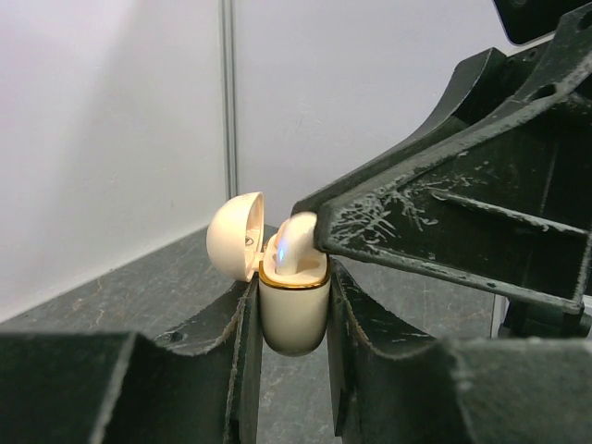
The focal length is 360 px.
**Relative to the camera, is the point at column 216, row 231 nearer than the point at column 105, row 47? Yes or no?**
yes

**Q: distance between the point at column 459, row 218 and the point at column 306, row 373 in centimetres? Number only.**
45.6

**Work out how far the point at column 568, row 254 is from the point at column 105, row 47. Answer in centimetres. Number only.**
79.6

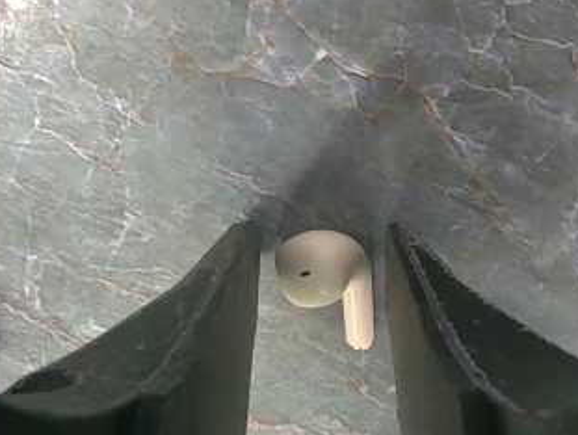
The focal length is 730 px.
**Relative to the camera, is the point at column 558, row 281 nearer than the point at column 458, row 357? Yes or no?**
no

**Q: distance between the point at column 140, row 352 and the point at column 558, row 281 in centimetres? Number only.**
9.9

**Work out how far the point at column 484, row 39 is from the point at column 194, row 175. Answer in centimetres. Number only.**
6.3

